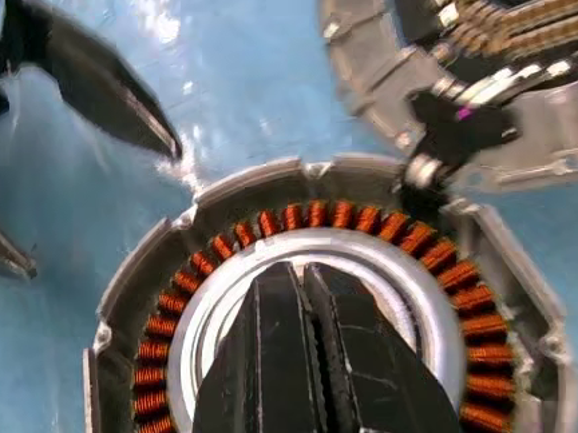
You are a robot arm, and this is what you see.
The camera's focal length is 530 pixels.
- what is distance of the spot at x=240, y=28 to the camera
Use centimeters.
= 22.6
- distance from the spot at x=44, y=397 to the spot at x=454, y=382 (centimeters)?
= 10.7
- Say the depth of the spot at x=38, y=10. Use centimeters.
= 15.9
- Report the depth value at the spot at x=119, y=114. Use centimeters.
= 15.3
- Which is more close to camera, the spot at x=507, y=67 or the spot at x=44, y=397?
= spot at x=507, y=67
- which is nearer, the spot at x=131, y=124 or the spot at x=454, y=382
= spot at x=454, y=382
